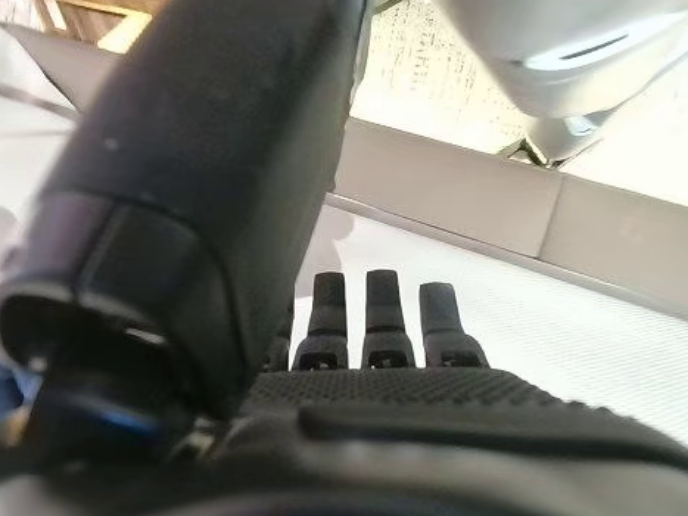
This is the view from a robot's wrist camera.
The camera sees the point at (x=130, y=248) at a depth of 2 inches.
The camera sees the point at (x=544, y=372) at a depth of 10 inches.
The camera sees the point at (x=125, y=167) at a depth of 2 inches.
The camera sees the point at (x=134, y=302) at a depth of 2 inches.
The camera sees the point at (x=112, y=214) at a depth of 2 inches.
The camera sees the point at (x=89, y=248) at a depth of 2 inches.
